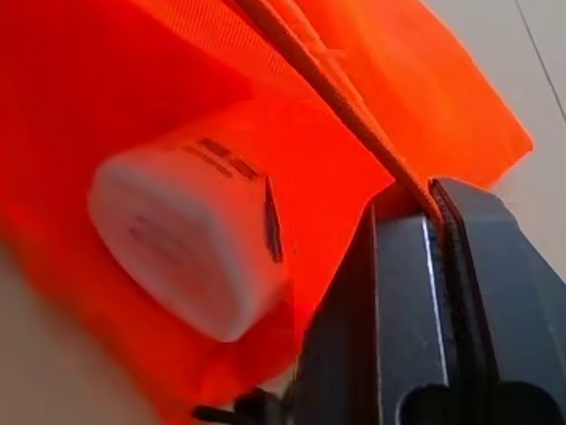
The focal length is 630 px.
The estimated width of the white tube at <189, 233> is 4.1 cm.
